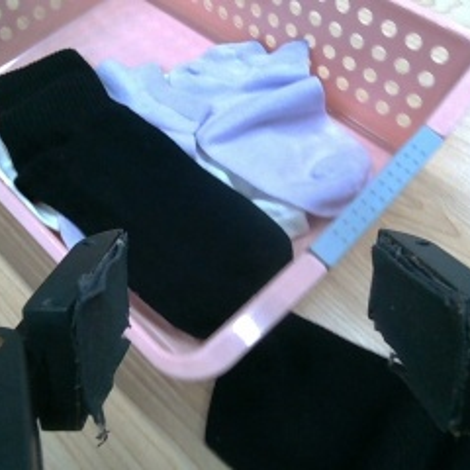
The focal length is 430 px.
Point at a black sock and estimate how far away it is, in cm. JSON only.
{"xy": [151, 206], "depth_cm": 23.5}
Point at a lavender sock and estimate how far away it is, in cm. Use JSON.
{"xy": [269, 126], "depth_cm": 26.3}
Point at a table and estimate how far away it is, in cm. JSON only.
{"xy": [169, 422], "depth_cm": 20.7}
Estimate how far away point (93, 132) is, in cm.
24.7
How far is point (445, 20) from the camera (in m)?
0.206
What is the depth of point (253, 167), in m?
0.251
